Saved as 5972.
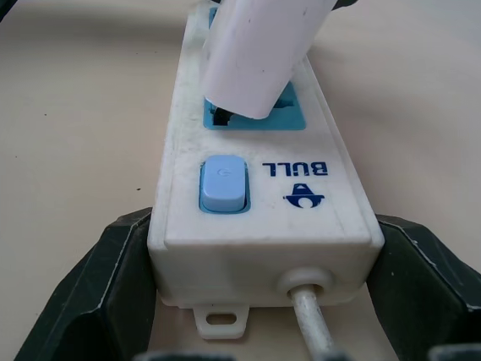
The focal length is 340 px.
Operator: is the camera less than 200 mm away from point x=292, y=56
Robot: Yes
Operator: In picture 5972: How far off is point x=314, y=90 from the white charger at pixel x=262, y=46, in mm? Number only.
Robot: 46
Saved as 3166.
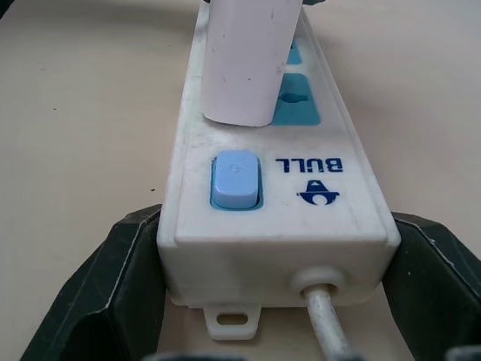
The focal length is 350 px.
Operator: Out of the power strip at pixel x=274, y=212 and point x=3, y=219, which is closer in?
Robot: power strip at pixel x=274, y=212
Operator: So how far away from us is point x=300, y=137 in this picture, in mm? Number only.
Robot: 103
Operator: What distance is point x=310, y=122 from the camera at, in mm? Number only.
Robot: 108
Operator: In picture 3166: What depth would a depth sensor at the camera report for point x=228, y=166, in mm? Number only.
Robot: 89
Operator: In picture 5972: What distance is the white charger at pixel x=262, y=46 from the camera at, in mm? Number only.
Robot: 86
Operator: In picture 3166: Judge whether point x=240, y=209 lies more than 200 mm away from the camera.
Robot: No
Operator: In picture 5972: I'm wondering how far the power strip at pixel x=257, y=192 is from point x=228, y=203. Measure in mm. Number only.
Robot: 10
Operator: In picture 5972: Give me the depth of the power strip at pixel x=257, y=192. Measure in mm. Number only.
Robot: 87
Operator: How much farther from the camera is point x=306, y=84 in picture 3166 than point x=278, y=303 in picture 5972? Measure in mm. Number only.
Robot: 34
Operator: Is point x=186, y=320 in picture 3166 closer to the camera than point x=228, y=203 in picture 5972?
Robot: No
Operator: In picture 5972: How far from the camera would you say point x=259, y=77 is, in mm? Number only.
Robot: 92
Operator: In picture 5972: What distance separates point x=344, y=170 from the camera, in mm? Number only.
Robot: 94
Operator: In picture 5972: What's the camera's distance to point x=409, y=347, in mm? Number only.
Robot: 72
